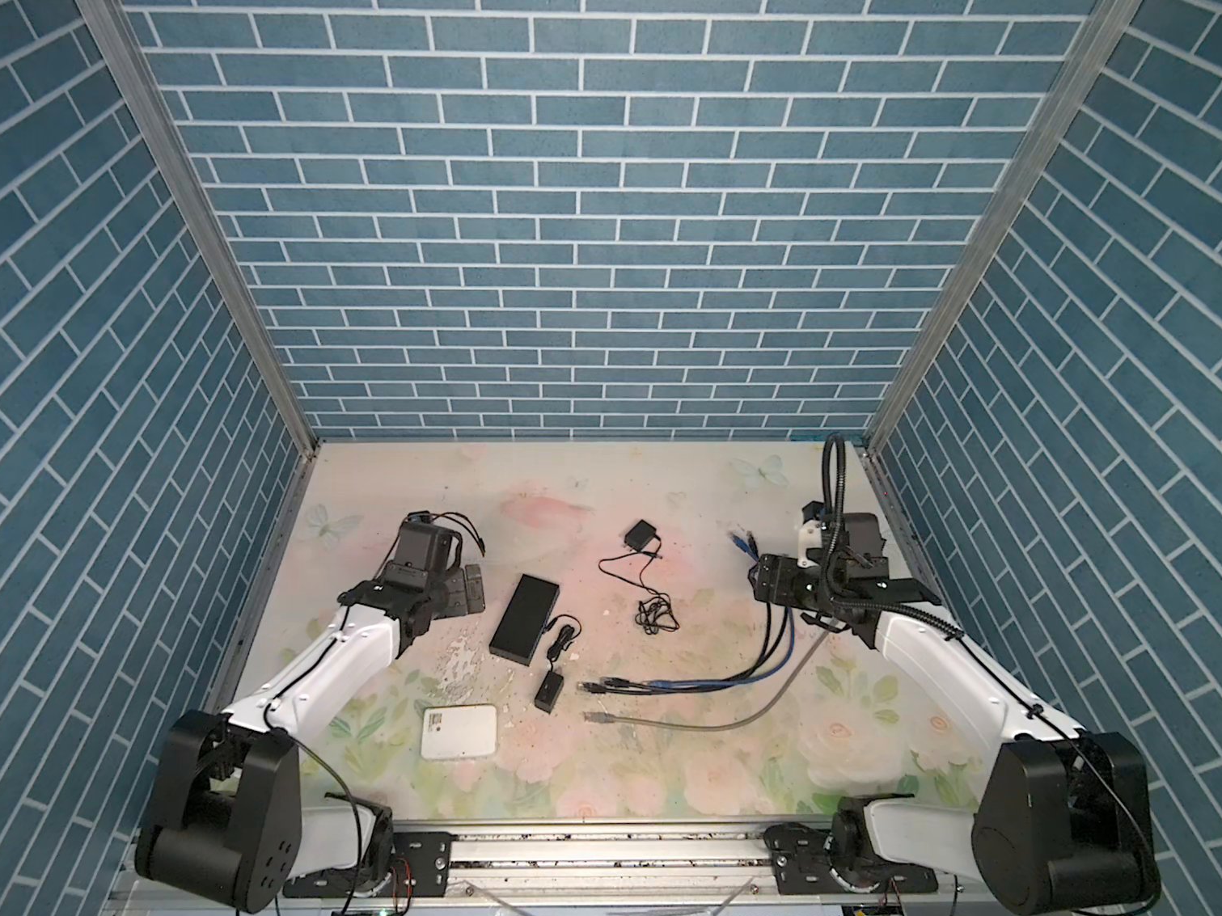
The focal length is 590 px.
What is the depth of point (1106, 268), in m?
0.74
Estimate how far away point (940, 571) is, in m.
1.08
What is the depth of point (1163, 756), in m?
0.66
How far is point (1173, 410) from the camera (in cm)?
65.3
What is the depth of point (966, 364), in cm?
100.7
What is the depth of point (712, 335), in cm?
108.1
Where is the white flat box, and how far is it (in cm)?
(446, 730), 84.4 cm
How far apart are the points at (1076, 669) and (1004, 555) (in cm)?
19.2
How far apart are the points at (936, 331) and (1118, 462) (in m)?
0.42
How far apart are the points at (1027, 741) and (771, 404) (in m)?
0.86
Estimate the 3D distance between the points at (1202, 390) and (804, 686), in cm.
58.2
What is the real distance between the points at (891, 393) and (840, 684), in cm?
61.1
